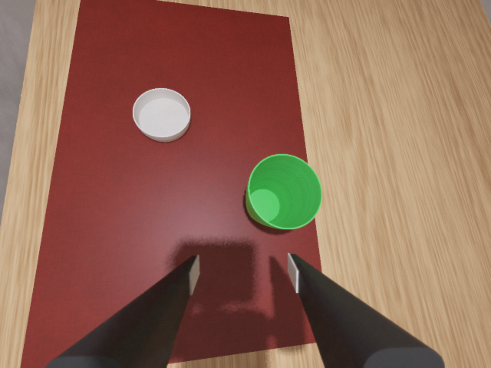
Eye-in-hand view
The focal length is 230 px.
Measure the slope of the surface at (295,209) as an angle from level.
80°
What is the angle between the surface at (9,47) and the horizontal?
90°
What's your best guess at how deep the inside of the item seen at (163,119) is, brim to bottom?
1.8 cm
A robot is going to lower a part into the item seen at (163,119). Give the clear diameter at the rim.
7.1 cm
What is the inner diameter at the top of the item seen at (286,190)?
7.6 cm
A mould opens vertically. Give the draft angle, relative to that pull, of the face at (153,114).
90°
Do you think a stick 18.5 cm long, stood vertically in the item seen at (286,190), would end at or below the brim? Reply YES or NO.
NO
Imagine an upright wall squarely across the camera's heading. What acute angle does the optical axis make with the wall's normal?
72°
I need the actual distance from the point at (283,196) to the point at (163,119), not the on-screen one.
20.0 cm
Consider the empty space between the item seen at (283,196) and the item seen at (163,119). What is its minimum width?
11.9 cm
